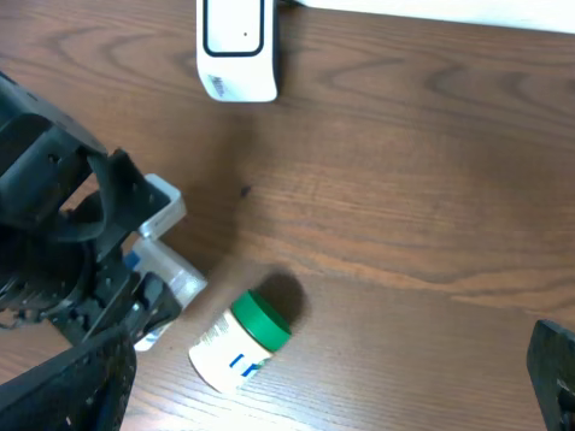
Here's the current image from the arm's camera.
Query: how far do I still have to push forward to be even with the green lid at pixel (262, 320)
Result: Approximately 0.228 m.
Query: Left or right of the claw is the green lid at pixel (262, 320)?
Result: The green lid at pixel (262, 320)? left.
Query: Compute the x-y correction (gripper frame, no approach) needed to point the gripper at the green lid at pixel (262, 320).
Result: The gripper should go 0.061 m to the left and 0.178 m down.
